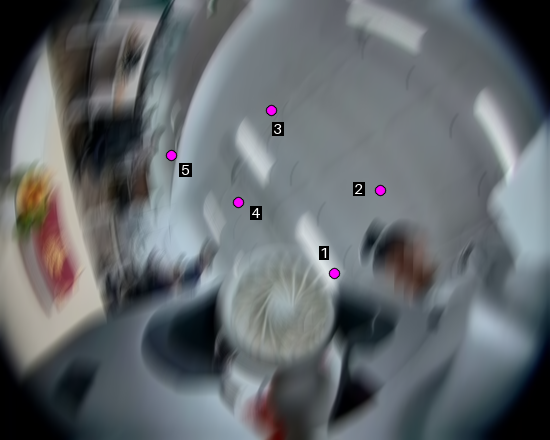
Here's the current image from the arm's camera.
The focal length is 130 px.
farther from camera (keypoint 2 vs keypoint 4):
Keypoint 4.
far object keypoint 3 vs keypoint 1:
Keypoint 3.
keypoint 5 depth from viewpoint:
4.7 meters.
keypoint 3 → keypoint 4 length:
2.7 meters.
